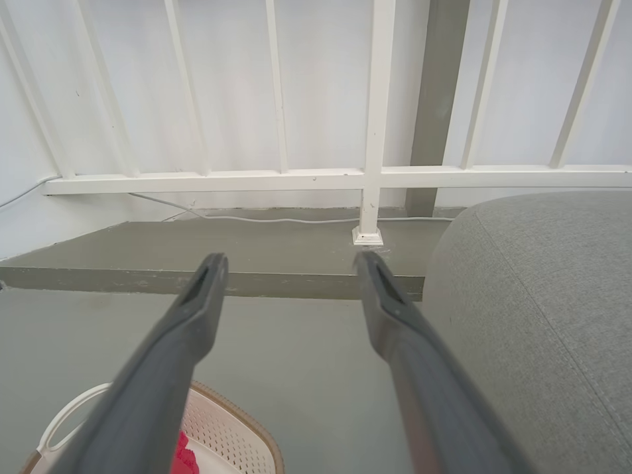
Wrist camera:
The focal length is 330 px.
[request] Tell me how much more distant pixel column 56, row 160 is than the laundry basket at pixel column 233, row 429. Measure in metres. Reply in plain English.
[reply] 0.32m more distance.
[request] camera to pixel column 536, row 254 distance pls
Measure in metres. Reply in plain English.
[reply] I'd say 0.35m.
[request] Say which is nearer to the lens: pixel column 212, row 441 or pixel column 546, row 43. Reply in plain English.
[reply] Going with pixel column 212, row 441.
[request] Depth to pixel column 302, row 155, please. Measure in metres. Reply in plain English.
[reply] Its depth is about 0.98m.
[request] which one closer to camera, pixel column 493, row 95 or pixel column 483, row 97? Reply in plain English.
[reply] That would be pixel column 483, row 97.
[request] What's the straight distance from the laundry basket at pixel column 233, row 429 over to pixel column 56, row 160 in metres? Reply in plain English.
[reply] I'd say 0.77m.
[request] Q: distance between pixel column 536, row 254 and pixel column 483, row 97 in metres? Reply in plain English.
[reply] Around 0.44m.
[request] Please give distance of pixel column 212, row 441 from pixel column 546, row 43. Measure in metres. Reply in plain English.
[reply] Roughly 1.09m in a straight line.
